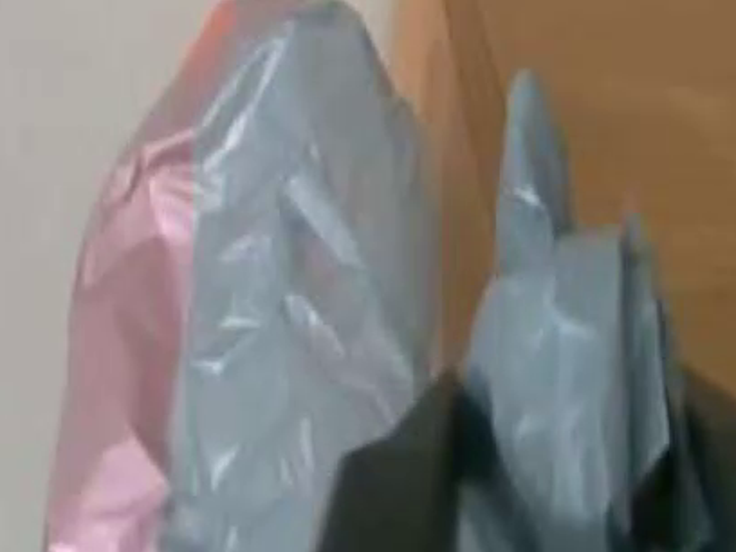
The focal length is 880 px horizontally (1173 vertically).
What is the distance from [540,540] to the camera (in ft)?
0.36

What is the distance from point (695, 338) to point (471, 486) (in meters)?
0.10

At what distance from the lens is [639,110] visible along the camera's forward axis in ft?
0.86

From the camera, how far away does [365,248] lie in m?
0.15

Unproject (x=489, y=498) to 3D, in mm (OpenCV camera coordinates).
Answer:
(16, 22, 115)

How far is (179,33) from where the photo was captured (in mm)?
412

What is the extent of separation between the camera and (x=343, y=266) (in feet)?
0.51

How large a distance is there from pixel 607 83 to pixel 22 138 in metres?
0.28

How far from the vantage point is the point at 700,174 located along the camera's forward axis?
24.4 centimetres

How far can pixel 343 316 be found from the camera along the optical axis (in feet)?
0.49

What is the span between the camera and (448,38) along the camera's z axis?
28.4cm

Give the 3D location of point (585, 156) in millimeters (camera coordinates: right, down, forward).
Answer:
(61, -25, 242)

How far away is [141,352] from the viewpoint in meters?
0.18

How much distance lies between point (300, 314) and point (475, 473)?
1.71 inches

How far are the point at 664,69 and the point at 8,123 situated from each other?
0.30 metres

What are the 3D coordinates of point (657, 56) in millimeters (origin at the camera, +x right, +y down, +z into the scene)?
(97, -55, 289)
